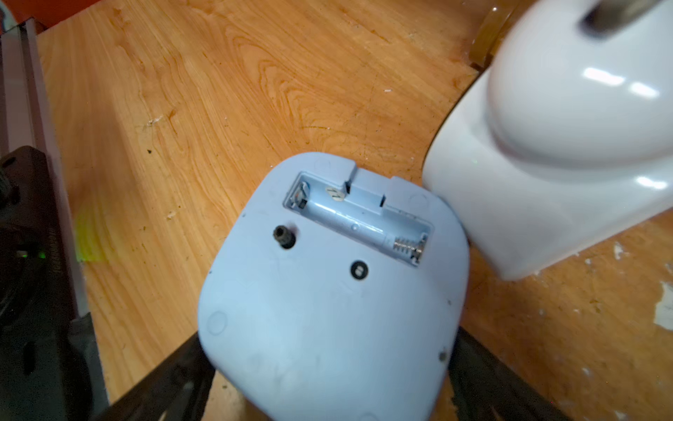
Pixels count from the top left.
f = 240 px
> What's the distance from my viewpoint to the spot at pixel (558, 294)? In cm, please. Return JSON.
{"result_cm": 10.7}
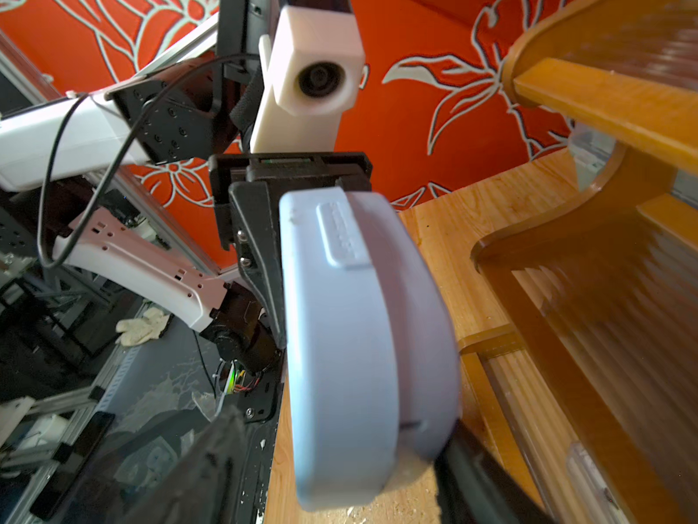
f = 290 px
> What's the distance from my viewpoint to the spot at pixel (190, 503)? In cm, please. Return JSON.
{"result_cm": 6.5}
